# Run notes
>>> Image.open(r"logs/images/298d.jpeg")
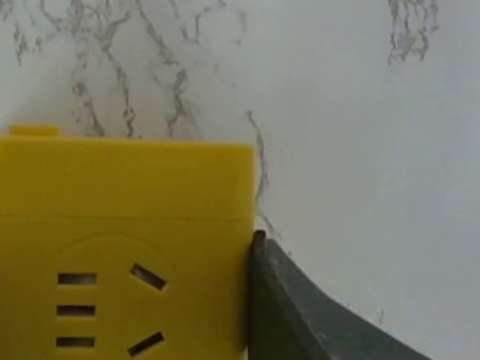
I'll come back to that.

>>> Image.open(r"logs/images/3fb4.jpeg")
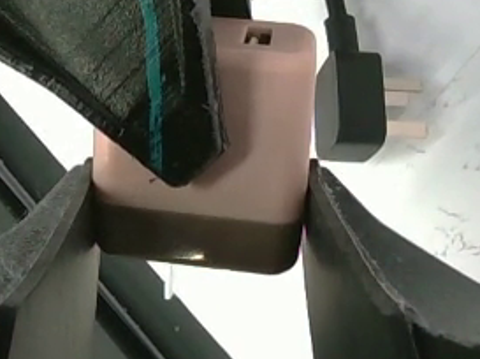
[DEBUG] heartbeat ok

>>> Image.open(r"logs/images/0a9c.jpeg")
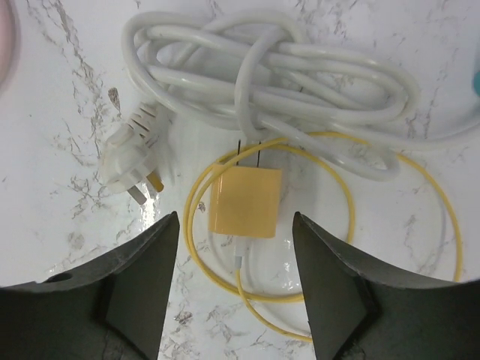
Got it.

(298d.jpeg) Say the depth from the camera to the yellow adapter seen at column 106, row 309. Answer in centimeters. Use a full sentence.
The yellow adapter seen at column 106, row 309 sits 13.2 centimetres from the camera.

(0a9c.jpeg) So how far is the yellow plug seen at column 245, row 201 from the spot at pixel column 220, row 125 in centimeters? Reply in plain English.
Straight-line distance, the yellow plug seen at column 245, row 201 to the spot at pixel column 220, row 125: 4.6 centimetres.

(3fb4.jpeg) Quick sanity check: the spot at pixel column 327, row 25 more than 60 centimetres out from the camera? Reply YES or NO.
NO

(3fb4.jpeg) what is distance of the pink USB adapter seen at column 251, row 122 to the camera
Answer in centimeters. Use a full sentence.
The z-distance from the camera to the pink USB adapter seen at column 251, row 122 is 12.2 centimetres.

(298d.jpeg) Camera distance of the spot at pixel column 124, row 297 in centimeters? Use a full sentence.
From the lens, the spot at pixel column 124, row 297 is about 13.3 centimetres away.

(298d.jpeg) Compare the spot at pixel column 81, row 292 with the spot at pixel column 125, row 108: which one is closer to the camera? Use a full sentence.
Between the spot at pixel column 81, row 292 and the spot at pixel column 125, row 108, the one closer to the camera is the spot at pixel column 81, row 292.

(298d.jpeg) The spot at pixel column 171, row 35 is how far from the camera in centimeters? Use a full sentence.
The spot at pixel column 171, row 35 appears at a camera distance of 19.5 centimetres.

